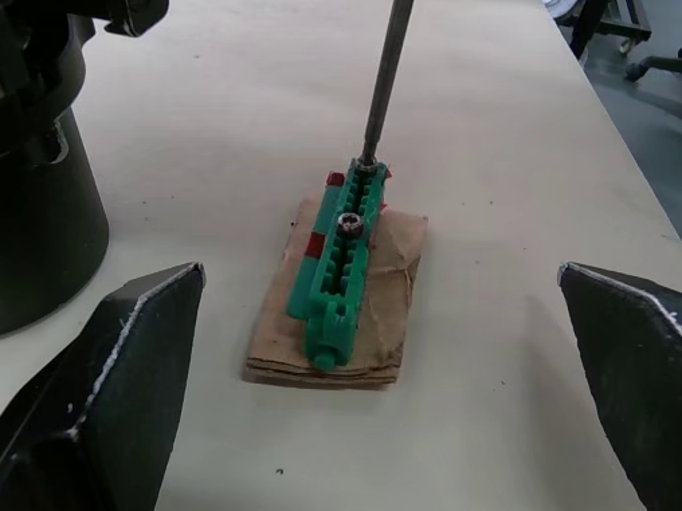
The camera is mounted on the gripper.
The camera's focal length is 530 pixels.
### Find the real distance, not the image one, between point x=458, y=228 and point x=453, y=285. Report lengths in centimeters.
1.8 cm

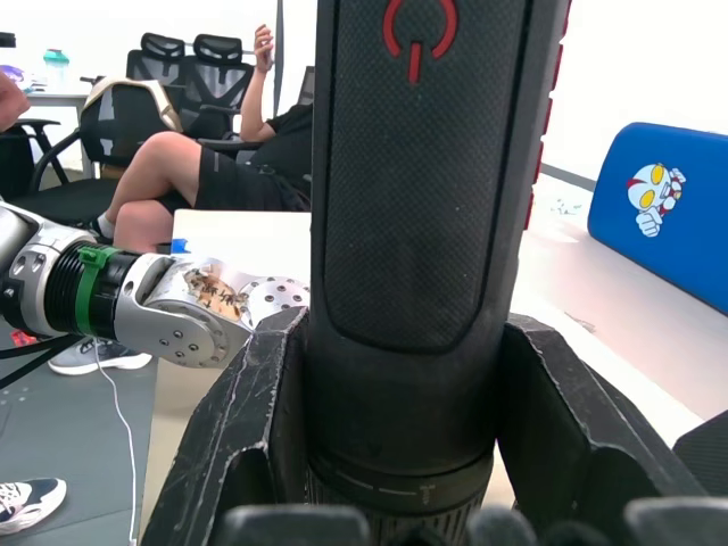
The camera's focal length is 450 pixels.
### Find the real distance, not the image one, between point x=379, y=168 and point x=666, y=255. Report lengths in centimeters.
65.3 cm

